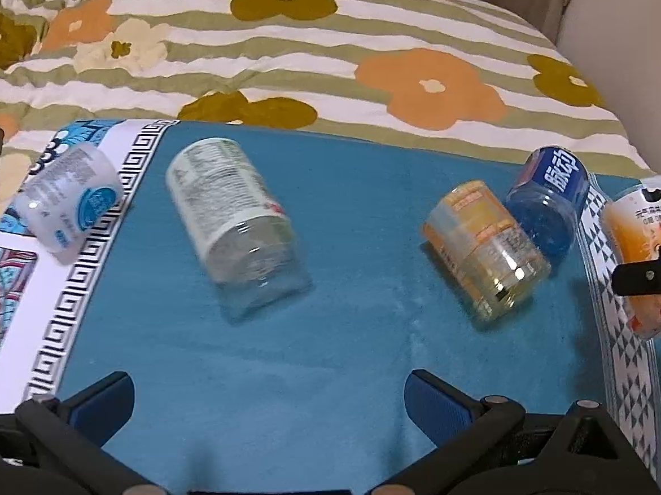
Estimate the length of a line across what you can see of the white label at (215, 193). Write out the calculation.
Actual size ≈ 5.8 cm
Endpoints: (178, 212), (257, 172)
Size in pixels = sqrt((257 - 178)^2 + (212 - 172)^2) = 89 px
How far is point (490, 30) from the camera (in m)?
0.839
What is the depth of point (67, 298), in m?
0.292
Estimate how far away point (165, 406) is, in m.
0.250
